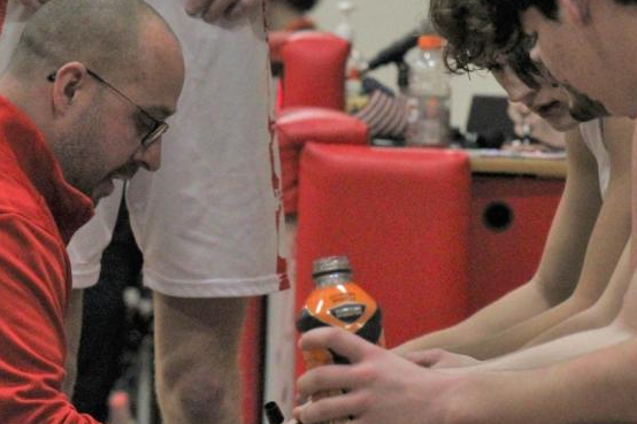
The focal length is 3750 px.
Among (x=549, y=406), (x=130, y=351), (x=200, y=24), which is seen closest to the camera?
(x=549, y=406)

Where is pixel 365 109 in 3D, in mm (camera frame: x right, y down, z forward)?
(99, -217, 7962)

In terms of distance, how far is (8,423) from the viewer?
4.04m

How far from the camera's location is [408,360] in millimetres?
4108

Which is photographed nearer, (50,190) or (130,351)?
(50,190)

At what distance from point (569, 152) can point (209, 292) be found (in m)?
0.71

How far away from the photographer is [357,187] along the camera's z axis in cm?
674

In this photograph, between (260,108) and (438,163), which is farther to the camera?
(438,163)

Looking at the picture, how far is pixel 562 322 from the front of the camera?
505 centimetres

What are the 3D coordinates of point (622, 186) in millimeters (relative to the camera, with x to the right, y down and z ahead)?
(428, -36, 5267)

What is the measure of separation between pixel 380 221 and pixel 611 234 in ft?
4.88

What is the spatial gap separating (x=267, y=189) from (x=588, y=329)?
2.24 ft

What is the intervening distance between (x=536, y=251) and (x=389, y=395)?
10.8 feet

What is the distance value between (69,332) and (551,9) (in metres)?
1.54

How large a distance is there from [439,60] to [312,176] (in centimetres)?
200

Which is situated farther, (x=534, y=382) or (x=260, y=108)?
(x=260, y=108)

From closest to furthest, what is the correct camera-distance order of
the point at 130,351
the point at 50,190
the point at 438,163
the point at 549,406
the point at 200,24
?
the point at 549,406
the point at 50,190
the point at 200,24
the point at 438,163
the point at 130,351

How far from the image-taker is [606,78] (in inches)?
153

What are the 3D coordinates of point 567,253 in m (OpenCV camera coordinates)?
(0.38, 0.06, 5.71)

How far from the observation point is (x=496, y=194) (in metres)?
6.96

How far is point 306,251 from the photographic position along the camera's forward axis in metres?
6.83

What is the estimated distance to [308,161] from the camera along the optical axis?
679 cm

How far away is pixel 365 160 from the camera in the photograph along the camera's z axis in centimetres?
675
